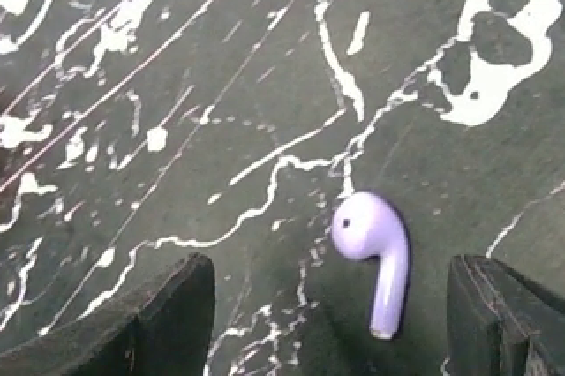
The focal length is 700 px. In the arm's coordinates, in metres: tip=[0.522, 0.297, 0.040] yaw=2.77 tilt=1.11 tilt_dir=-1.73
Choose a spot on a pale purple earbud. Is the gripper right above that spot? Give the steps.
Pale purple earbud: at (368, 226)
Where the gripper would land: (359, 271)
Offset right in the image ≈ 0.004 m
Offset up in the image ≈ 0.010 m
Image right, in the arm's axes = (cos(yaw), sin(yaw)) = (cos(2.77), sin(2.77)) = (-0.932, 0.363)
Image up, in the arm's axes = (-sin(yaw), cos(yaw)) = (-0.363, -0.932)
Move = offset right × image right + offset up × image up = 0.004 × (-0.932, 0.363) + 0.010 × (-0.363, -0.932) = (-0.007, -0.008) m
New position = tip + move = (0.522, 0.297) + (-0.007, -0.008) = (0.515, 0.289) m
Distance to move = √((-0.007)² + (-0.008)²) = 0.011 m
Lined up (within 0.02 m)? 0.011 < 0.02, so yes
